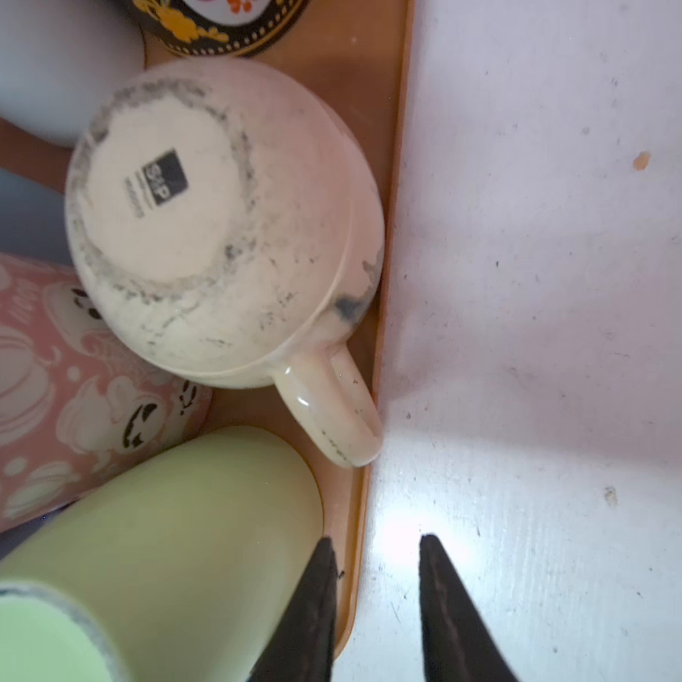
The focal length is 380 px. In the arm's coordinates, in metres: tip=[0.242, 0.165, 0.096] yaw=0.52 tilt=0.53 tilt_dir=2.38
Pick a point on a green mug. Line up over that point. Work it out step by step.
Green mug: at (149, 588)
Spot straight below the gripper: (397, 462)
Error right in the picture ≈ -0.052 m
Error up in the picture ≈ -0.006 m
Picture right, in the arm's axes = (cos(yaw), sin(yaw)) = (cos(0.52), sin(0.52)) = (0.868, 0.497)
Picture up, in the arm's axes = (-sin(yaw), cos(yaw)) = (-0.497, 0.868)
Move = error right × picture right + error up × picture up = -0.052 × (0.868, 0.497) + (-0.006) × (-0.497, 0.868) = (-0.042, -0.031) m
Goal = tip + move = (0.242, 0.165) + (-0.042, -0.031) = (0.200, 0.134) m
Distance to move = √((-0.042)² + (-0.031)²) = 0.052 m
Lined up before the move (within 0.02 m)? 0.052 ≥ 0.02, so no
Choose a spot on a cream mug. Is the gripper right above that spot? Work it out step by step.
Cream mug: at (224, 207)
Spot straight below the gripper: (397, 462)
Error right in the picture ≈ -0.034 m
Error up in the picture ≈ 0.082 m
Picture right, in the arm's axes = (cos(yaw), sin(yaw)) = (cos(0.52), sin(0.52)) = (0.868, 0.497)
Picture up, in the arm's axes = (-sin(yaw), cos(yaw)) = (-0.497, 0.868)
Move = error right × picture right + error up × picture up = -0.034 × (0.868, 0.497) + 0.082 × (-0.497, 0.868) = (-0.070, 0.054) m
Goal = tip + move = (0.242, 0.165) + (-0.070, 0.054) = (0.172, 0.219) m
Distance to move = √((-0.070)² + 0.054²) = 0.088 m
Lined up (within 0.02 m)? 0.088 ≥ 0.02, so no
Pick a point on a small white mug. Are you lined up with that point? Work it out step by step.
Small white mug: at (35, 60)
Spot straight below the gripper: (397, 462)
Error right in the picture ≈ -0.150 m
Error up in the picture ≈ 0.168 m
Picture right, in the arm's axes = (cos(yaw), sin(yaw)) = (cos(0.52), sin(0.52)) = (0.868, 0.497)
Picture up, in the arm's axes = (-sin(yaw), cos(yaw)) = (-0.497, 0.868)
Move = error right × picture right + error up × picture up = -0.150 × (0.868, 0.497) + 0.168 × (-0.497, 0.868) = (-0.214, 0.071) m
Goal = tip + move = (0.242, 0.165) + (-0.214, 0.071) = (0.028, 0.236) m
Distance to move = √((-0.214)² + 0.071²) = 0.225 m
Lined up (within 0.02 m)? 0.225 ≥ 0.02, so no
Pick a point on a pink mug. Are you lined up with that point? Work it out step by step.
Pink mug: at (4, 406)
Spot straight below the gripper: (397, 462)
Error right in the picture ≈ -0.086 m
Error up in the picture ≈ 0.035 m
Picture right, in the arm's axes = (cos(yaw), sin(yaw)) = (cos(0.52), sin(0.52)) = (0.868, 0.497)
Picture up, in the arm's axes = (-sin(yaw), cos(yaw)) = (-0.497, 0.868)
Move = error right × picture right + error up × picture up = -0.086 × (0.868, 0.497) + 0.035 × (-0.497, 0.868) = (-0.092, -0.012) m
Goal = tip + move = (0.242, 0.165) + (-0.092, -0.012) = (0.150, 0.153) m
Distance to move = √((-0.092)² + (-0.012)²) = 0.093 m
Lined up (within 0.02 m)? 0.093 ≥ 0.02, so no
